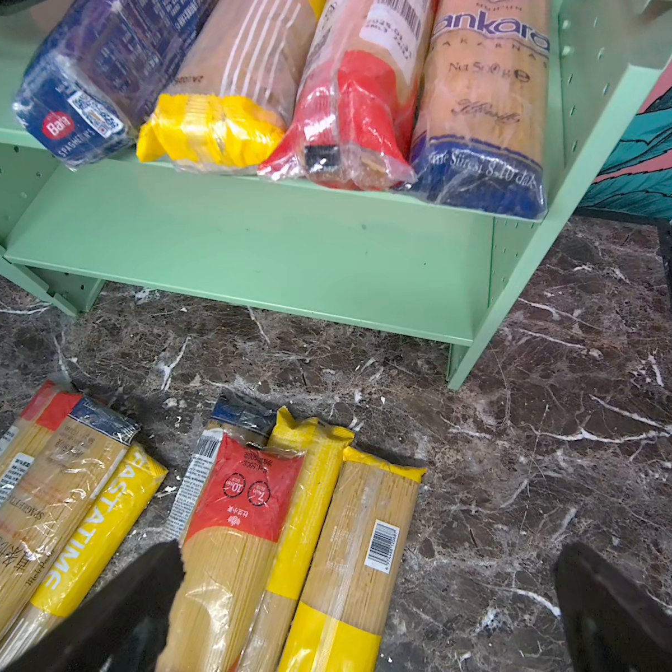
Q: Project the centers of the blue pack located at <103, 64> and the red pack located at <346, 141> onto the image's horizontal axis. Which end of the resulting interval, left or right, comes from the blue pack located at <103, 64>?
A: Left.
Q: Does the blue pack located at <103, 64> lie within pixel columns width / 2 to width?
A: No.
